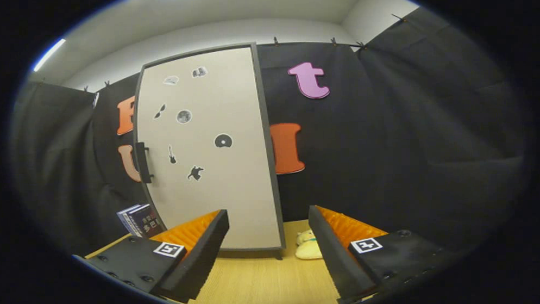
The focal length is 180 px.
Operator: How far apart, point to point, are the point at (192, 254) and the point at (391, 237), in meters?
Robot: That's roughly 0.115 meters.
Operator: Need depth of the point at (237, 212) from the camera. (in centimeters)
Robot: It's about 41.9 centimeters away.
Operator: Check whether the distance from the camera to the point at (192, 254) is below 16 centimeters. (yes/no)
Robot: Yes.
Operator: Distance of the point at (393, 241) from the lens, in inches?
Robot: Estimated at 2.7 inches.
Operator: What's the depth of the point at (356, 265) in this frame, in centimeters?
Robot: 6.2 centimeters or so.
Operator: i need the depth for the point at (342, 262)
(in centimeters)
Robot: Close to 6.9 centimeters.
